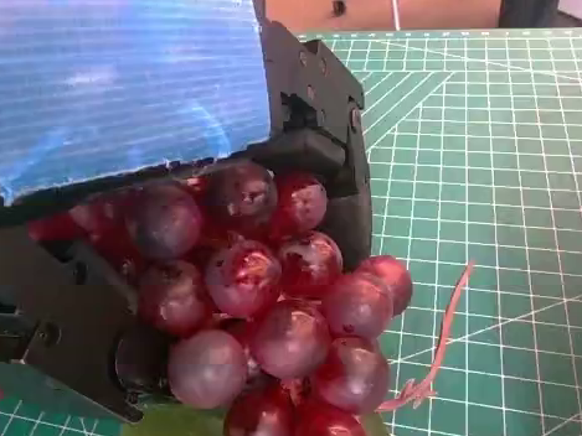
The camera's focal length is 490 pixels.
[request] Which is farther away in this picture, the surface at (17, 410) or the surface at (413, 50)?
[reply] Between the surface at (17, 410) and the surface at (413, 50), the greater distance from the camera belongs to the surface at (413, 50).
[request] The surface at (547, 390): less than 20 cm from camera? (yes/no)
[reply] Yes
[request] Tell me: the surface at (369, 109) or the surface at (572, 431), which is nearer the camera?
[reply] From the camera's viewpoint, the closer of the surface at (369, 109) and the surface at (572, 431) is the surface at (572, 431).
